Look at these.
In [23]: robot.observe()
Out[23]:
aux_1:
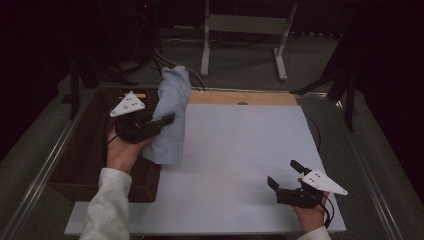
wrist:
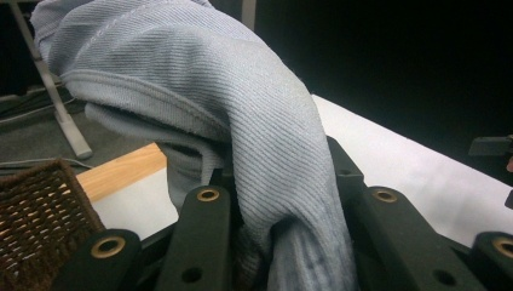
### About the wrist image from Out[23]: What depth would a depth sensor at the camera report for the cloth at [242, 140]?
It's 70 millimetres away.

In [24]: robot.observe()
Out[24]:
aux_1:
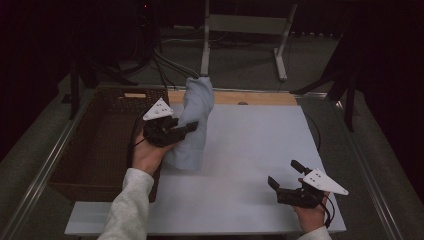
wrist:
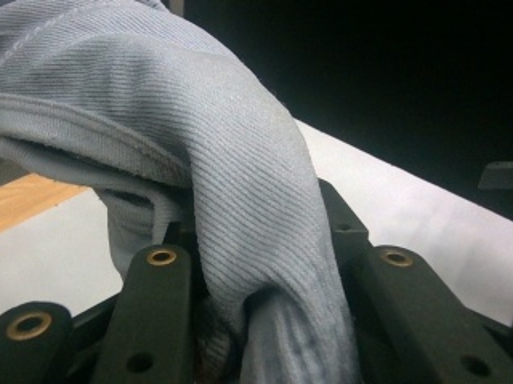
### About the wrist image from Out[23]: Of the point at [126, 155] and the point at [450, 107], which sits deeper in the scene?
The point at [450, 107] sits farther back.

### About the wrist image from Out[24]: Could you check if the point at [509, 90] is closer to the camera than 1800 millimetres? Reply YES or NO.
YES.

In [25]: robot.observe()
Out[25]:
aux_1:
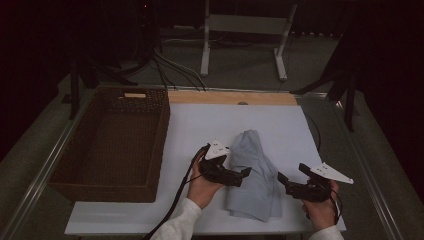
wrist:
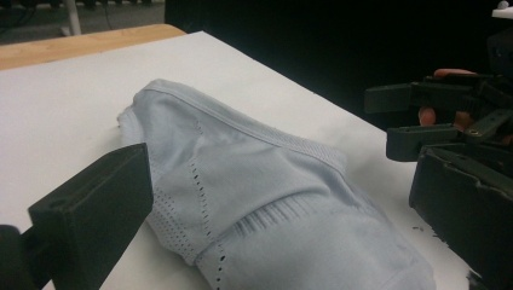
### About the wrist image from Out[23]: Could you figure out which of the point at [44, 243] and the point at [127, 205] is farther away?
The more distant is the point at [127, 205].

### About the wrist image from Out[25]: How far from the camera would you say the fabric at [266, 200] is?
Depth: 155 millimetres.

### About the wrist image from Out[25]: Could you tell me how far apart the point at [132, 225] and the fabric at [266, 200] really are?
Straight line: 93 millimetres.

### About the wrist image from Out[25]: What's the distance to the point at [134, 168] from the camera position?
The camera is 73 millimetres from the point at [134, 168].

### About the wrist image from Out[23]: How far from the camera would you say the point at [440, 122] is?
It's 832 millimetres away.

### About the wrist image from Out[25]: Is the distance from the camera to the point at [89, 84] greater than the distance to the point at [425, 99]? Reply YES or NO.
YES.

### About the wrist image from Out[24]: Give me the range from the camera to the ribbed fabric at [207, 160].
I'd say 70 millimetres.

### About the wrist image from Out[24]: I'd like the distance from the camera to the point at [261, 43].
About 1195 millimetres from the camera.

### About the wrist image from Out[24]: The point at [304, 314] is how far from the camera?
About 66 millimetres.

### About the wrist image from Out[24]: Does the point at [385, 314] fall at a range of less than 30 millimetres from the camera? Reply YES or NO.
NO.

